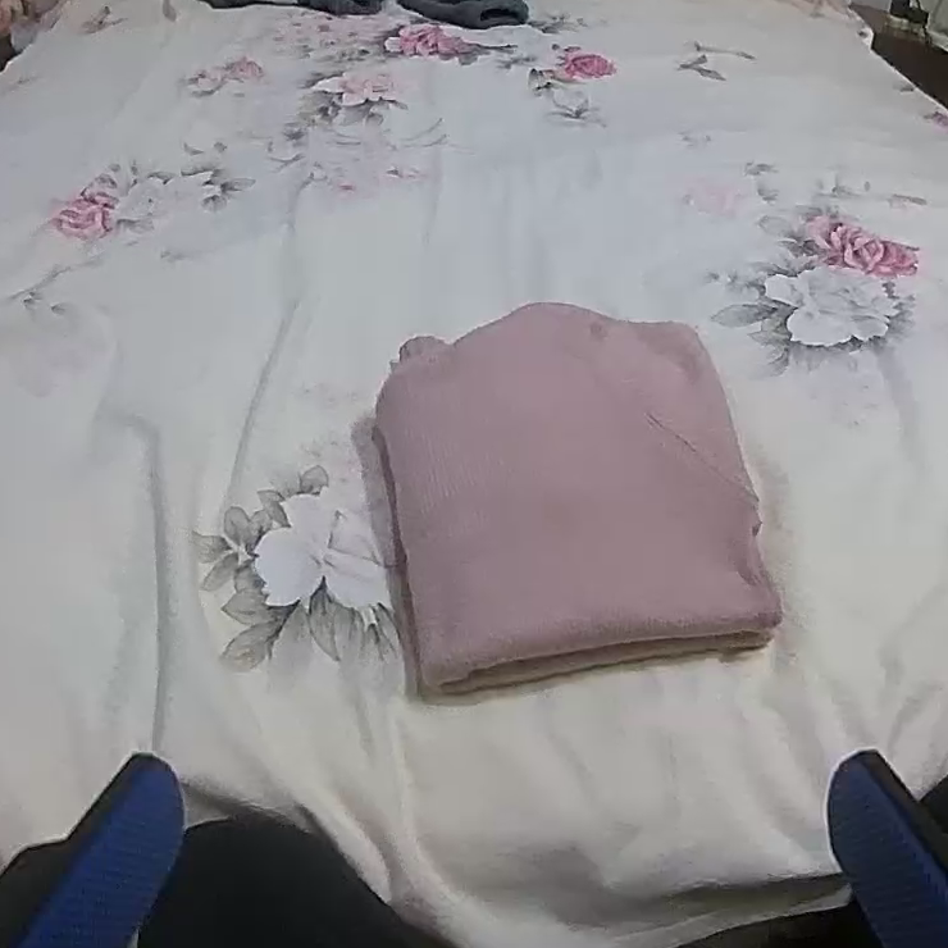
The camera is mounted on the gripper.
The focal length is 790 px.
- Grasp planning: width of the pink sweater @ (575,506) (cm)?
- Approximately 22.2 cm.
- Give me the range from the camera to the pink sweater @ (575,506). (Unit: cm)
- About 46.8 cm.
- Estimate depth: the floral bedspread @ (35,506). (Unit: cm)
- Maybe 46.5 cm.
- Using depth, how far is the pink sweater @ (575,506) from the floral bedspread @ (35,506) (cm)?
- Best guess: 36.1 cm.
